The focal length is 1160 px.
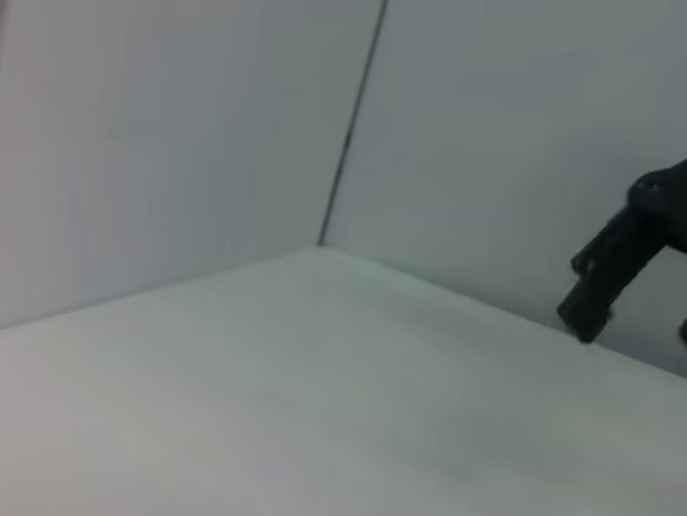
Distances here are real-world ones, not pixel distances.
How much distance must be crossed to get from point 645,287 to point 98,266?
410mm

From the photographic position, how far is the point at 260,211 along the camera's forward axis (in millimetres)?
828

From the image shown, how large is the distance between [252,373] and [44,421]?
0.459 ft

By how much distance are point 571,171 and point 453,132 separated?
97 mm

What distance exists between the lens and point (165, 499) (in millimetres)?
489

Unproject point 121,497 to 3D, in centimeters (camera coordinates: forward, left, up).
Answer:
(48.2, 9.0, -9.7)

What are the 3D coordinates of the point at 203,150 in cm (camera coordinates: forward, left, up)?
(73.1, 8.7, 6.7)

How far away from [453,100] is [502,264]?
5.23 inches

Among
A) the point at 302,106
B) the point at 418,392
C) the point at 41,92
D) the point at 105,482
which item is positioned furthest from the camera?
the point at 302,106

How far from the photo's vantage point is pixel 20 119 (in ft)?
1.88

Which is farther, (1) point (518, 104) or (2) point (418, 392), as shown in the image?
(1) point (518, 104)

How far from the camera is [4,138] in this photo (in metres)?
0.57

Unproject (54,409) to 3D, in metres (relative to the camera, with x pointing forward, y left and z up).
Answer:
(0.543, 0.131, -0.069)

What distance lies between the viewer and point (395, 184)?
917 mm

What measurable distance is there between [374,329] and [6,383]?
27.5 centimetres

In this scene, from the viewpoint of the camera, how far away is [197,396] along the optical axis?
0.60 metres

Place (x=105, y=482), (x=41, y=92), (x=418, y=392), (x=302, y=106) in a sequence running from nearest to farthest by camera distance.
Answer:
(x=105, y=482) < (x=41, y=92) < (x=418, y=392) < (x=302, y=106)

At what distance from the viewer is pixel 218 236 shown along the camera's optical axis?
786mm

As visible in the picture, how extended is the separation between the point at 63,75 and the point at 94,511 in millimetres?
231

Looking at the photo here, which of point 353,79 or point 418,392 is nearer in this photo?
point 418,392

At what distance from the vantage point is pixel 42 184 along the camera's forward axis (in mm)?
605

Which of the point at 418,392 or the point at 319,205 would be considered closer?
the point at 418,392

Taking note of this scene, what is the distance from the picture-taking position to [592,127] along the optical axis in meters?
0.85
